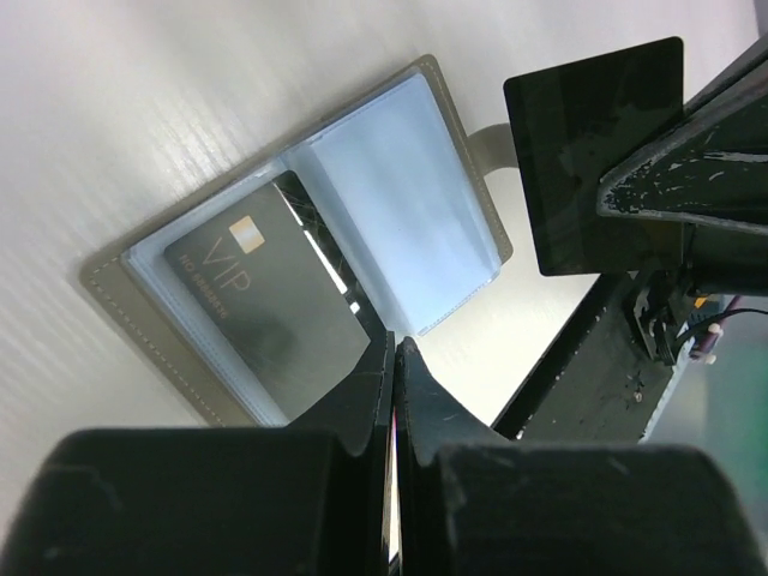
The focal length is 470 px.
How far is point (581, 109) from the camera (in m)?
0.157
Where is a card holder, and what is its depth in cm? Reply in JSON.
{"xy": [257, 291], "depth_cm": 16.6}
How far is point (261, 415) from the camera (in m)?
0.174
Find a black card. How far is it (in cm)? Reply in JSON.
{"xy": [262, 267], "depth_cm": 16.7}
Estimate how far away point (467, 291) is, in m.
0.223
